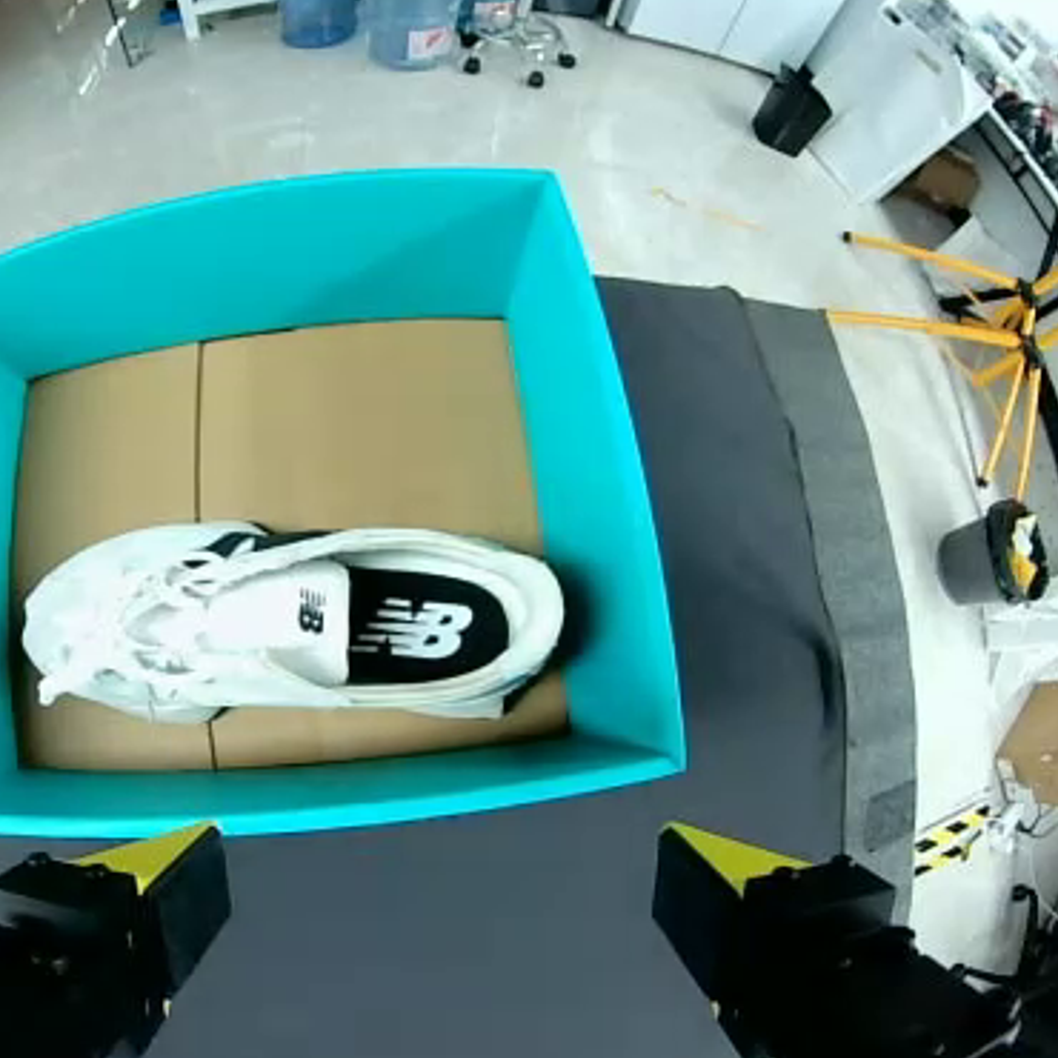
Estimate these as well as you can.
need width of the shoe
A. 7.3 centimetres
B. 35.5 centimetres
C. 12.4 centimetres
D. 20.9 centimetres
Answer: A.
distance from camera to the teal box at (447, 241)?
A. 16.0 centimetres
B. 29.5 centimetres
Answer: B.
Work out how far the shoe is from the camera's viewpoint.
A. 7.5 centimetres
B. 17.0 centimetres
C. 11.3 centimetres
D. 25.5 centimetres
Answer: D.
